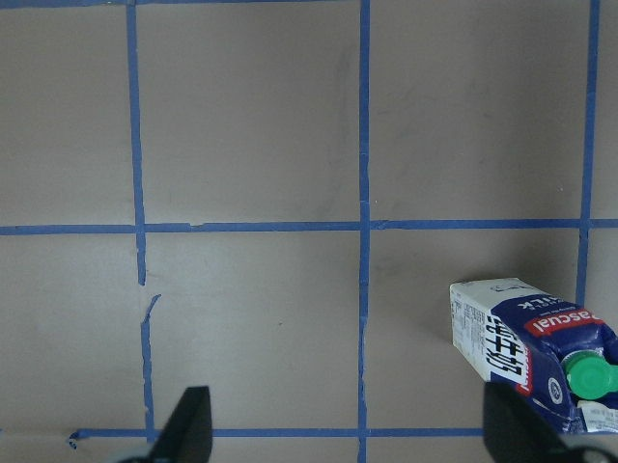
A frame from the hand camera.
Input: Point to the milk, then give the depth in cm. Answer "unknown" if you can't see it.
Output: [532, 353], 33.9 centimetres
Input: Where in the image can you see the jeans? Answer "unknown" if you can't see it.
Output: unknown
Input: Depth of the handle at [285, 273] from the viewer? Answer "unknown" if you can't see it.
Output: unknown
